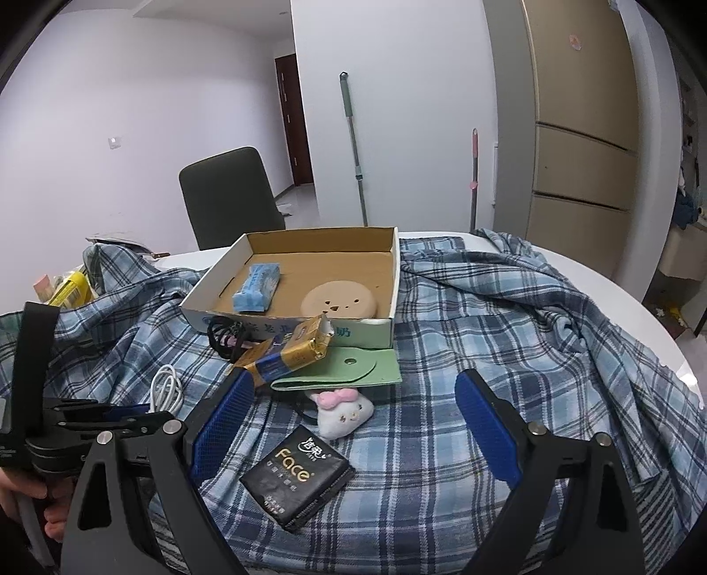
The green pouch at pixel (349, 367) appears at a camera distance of 8 in.
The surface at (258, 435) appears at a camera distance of 7 in.
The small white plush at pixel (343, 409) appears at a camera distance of 7 in.
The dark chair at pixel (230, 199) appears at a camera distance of 38 in.
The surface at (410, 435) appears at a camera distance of 7 in.
